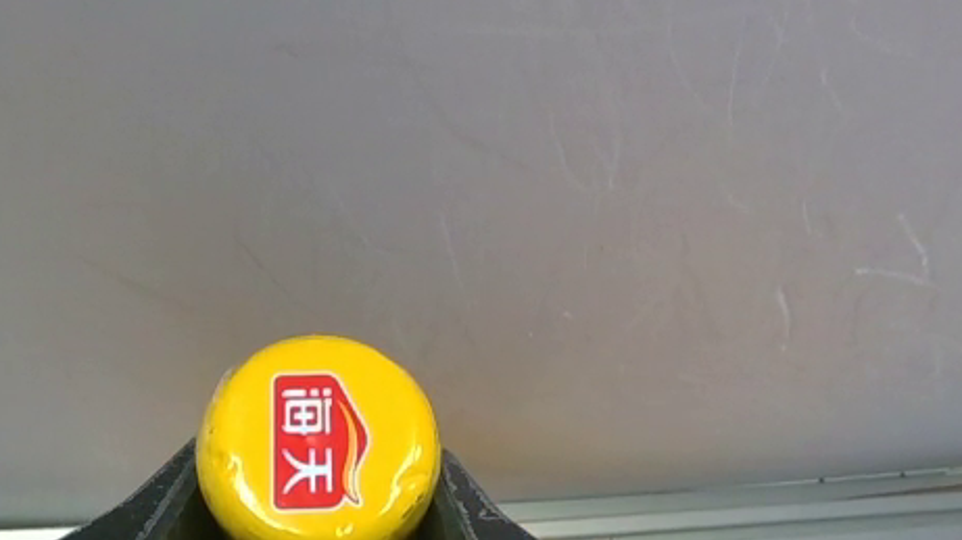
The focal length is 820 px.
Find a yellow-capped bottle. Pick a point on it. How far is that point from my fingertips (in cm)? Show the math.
Where the fingertips would meet: at (329, 463), depth ≈ 14.9 cm
Yellow-capped bottle: at (320, 438), depth ≈ 11.1 cm
Ahead = object depth - fingertip depth = 11.1 - 14.9 = -3.8 cm
Right of the fingertips ≈ 0.0 cm
Down from the fingertips ≈ -0.8 cm
Total distance = √(ahead² + right² + down²) = √((-3.8)² + 0.0² + (-0.8)²) = 3.9 cm
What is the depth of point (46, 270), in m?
0.226
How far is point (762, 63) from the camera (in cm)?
18.3
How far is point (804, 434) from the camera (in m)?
0.406
